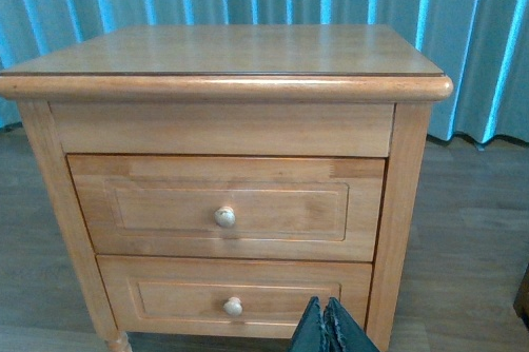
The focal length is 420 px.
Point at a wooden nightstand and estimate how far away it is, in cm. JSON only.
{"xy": [230, 168], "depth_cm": 48.1}
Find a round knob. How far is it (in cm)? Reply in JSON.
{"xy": [232, 307], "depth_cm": 57.5}
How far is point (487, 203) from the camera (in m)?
1.146
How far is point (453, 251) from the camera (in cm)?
97.1
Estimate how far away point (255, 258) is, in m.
0.551
